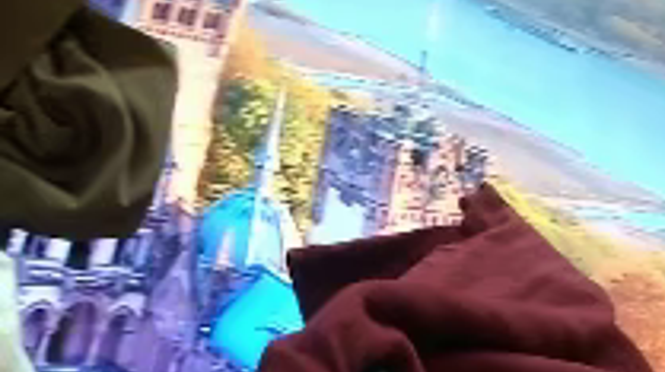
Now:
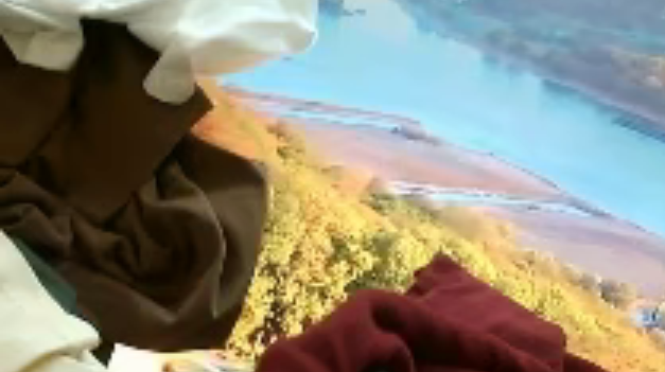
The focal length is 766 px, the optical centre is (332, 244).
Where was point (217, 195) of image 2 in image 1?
[123, 74]
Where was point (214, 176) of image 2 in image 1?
[119, 53]
